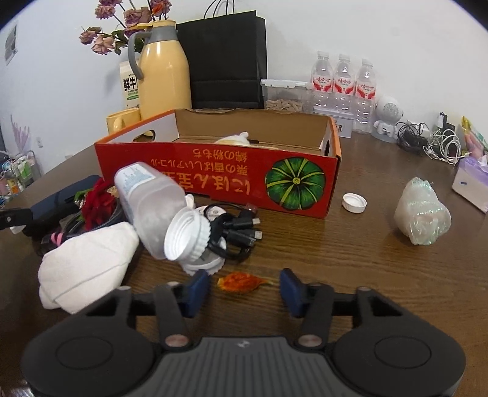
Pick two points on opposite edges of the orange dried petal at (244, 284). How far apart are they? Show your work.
Actual span ~ 1.5 cm
Endpoints: (244, 293), (246, 272)
Span in the image = sqrt((246 - 244)**2 + (293 - 272)**2) = 21 px
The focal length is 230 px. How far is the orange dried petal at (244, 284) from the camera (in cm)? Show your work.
Depth = focal length * actual span / span in the image = 230 * 1.5 / 21 = 16.4 cm
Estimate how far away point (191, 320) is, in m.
0.143
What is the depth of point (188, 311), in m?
0.092
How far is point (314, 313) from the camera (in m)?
0.072
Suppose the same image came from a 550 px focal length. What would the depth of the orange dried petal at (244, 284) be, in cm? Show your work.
Depth = focal length * actual span / span in the image = 550 * 1.5 / 21 = 39.3 cm
